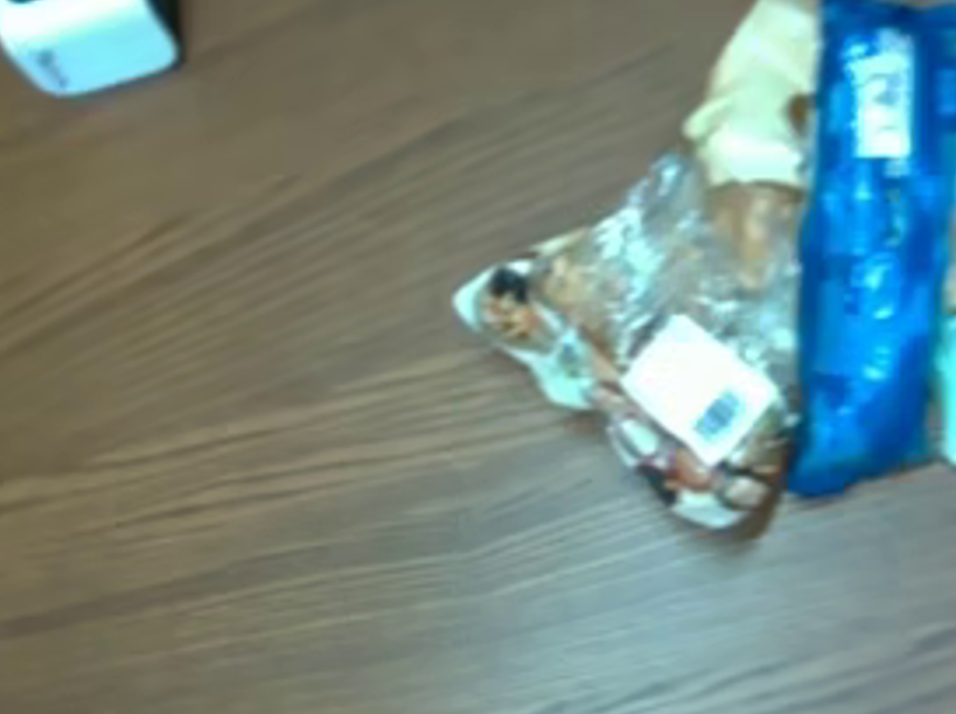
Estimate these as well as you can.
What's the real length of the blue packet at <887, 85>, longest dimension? 0.180 meters
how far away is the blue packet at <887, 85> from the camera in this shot 0.412 meters
